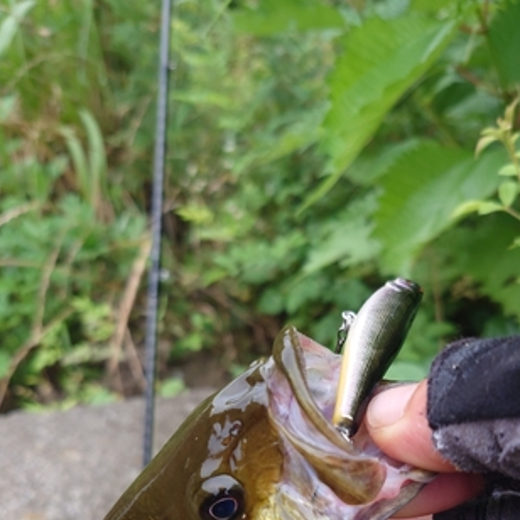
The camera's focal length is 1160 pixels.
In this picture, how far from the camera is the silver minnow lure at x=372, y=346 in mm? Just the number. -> 286
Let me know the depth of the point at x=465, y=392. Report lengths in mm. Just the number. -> 264
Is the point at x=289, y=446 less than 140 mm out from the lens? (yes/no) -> No
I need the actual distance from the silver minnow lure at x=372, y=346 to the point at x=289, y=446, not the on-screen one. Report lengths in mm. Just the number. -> 34
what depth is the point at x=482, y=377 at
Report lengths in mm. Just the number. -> 263
